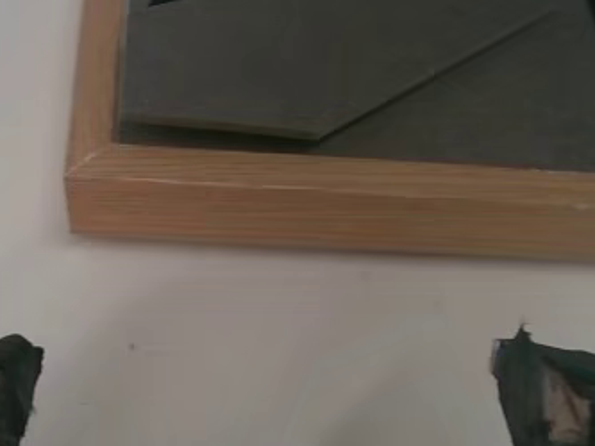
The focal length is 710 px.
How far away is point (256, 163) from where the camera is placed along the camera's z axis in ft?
0.500

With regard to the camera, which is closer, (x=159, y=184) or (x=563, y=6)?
(x=159, y=184)

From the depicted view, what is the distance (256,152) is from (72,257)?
0.047m

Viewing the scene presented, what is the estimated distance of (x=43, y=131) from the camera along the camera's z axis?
17.0cm

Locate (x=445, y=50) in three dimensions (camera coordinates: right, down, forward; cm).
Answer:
(3.5, -4.1, 18.0)

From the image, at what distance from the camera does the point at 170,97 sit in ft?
0.506

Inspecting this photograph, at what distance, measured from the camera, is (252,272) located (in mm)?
165

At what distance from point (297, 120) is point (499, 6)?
7.2 cm

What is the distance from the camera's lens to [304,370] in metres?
0.154

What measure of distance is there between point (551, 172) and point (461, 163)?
2.1 cm

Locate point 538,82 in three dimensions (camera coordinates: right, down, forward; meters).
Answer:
(0.058, -0.034, 0.185)

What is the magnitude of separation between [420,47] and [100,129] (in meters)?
0.079

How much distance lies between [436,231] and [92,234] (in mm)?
78

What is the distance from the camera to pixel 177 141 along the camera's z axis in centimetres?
15.3

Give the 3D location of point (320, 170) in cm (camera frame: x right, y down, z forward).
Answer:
(0.5, -1.1, 15.5)

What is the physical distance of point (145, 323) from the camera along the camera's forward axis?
150mm

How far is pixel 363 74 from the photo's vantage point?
16.9 centimetres

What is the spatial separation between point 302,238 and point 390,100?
37 mm

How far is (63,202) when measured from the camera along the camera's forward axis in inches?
6.35
